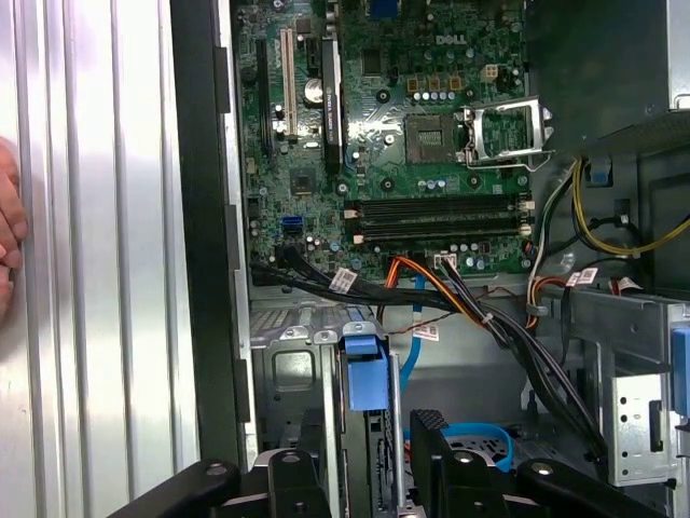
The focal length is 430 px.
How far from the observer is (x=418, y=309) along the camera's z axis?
1.089 feet

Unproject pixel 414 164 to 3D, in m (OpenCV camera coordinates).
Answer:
(0.062, -0.087, 0.369)

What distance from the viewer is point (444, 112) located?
1.209 ft

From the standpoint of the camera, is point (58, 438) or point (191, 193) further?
point (58, 438)

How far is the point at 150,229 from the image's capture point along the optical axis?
1.231 ft

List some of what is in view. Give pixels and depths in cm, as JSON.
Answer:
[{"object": "slatted table", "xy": [109, 271], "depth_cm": 37.5}, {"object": "motherboard", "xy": [377, 130], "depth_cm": 36.7}, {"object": "drive cage", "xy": [292, 368], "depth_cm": 38.7}, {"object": "case wall", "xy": [199, 216], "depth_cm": 20.5}]

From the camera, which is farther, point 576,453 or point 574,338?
point 576,453

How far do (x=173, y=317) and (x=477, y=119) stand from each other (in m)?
0.316

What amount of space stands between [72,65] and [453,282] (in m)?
0.377

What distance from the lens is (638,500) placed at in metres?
0.262

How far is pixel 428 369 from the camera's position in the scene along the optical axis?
0.397 meters

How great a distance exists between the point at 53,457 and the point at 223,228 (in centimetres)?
32.4

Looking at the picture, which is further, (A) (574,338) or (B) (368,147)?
(B) (368,147)

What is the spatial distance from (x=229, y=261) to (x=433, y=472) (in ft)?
0.452

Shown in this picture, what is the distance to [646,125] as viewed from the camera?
0.860ft

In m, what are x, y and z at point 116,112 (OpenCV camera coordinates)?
(-0.199, -0.135, 0.374)

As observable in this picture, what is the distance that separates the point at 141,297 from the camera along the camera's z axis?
376 mm

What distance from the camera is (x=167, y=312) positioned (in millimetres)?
378
